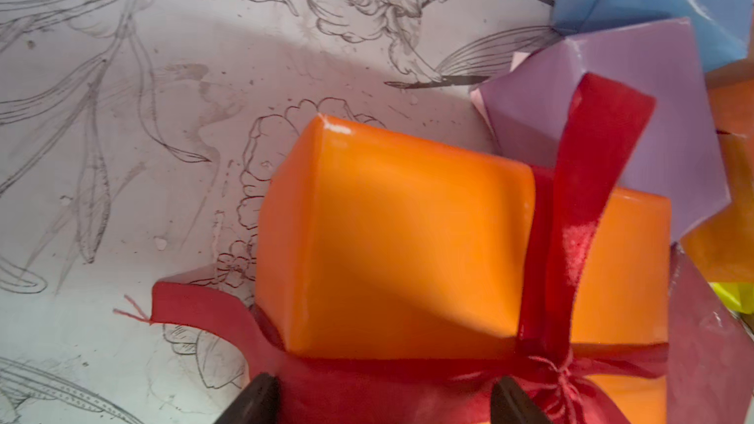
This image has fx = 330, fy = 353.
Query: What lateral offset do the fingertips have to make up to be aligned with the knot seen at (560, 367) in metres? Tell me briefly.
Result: 0.057 m to the right or so.
